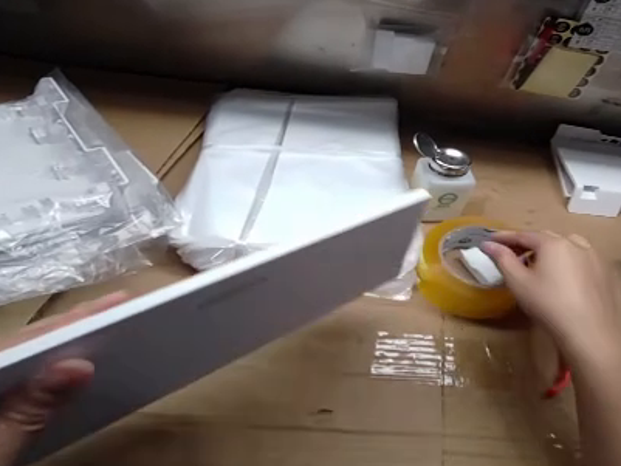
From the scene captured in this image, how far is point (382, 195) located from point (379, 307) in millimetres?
137

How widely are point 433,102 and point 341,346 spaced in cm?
40.4

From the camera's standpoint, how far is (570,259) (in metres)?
0.338

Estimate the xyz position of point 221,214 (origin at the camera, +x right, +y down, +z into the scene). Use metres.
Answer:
(-0.075, -0.024, 0.471)

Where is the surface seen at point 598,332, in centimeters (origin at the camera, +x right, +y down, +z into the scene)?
(18.3, 8.7, 31.0)

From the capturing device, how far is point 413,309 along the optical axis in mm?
459

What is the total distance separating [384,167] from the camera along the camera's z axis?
0.525m

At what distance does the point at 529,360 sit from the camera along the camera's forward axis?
42.8cm

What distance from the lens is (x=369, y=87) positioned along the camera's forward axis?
0.614m

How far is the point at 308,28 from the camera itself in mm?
602

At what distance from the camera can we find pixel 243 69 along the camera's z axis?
0.629 metres

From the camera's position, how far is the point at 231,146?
1.766 feet

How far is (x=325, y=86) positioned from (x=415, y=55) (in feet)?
0.468

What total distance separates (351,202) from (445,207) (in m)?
0.096

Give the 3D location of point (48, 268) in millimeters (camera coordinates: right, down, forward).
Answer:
(-181, 26, 427)

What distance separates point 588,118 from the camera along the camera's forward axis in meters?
0.593
